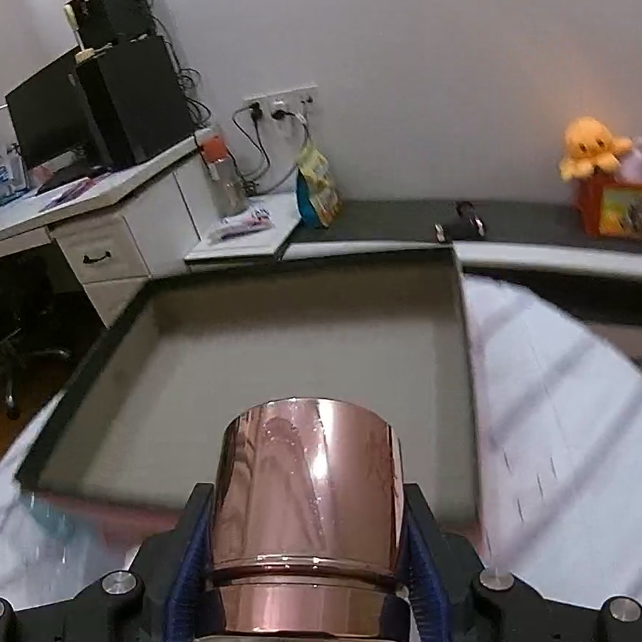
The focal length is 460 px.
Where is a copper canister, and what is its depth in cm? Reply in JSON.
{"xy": [305, 527], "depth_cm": 8.6}
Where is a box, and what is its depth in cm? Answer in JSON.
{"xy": [634, 211], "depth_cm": 83.4}
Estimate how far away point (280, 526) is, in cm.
8.7
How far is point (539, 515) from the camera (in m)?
0.214
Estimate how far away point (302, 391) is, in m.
0.325
